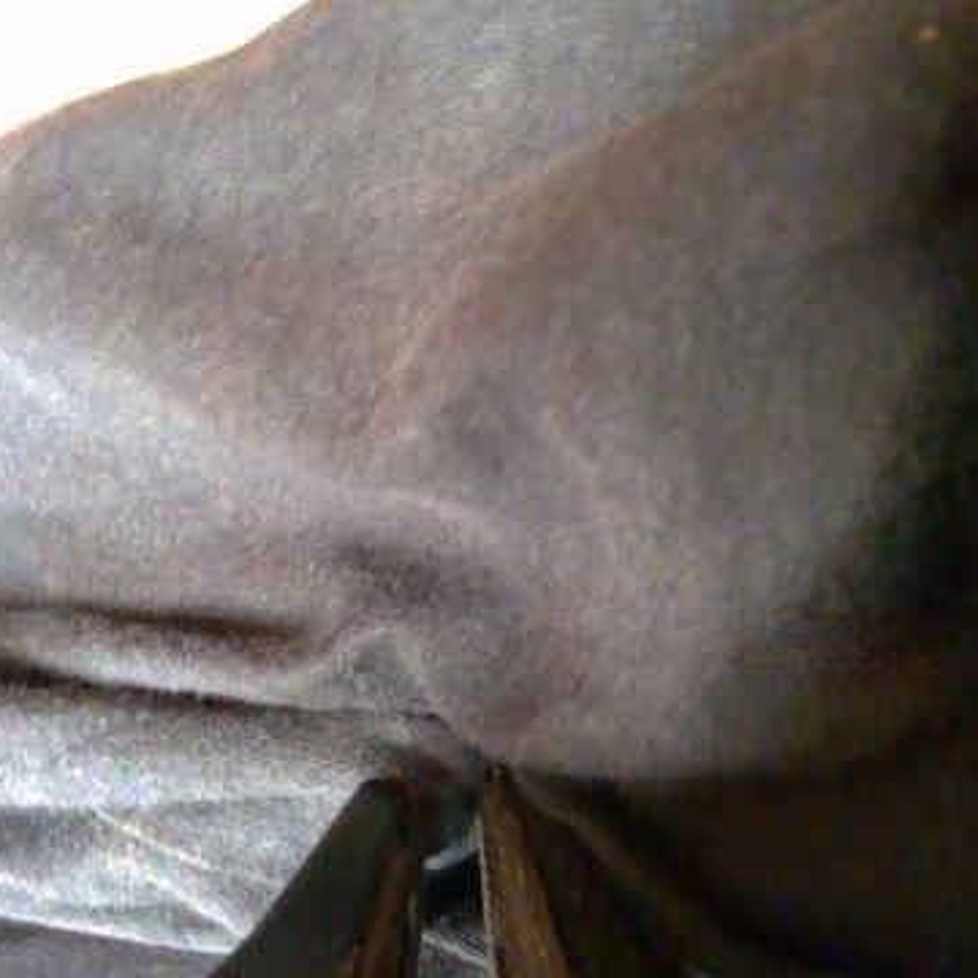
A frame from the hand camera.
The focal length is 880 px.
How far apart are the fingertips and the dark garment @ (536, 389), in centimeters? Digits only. 4.7
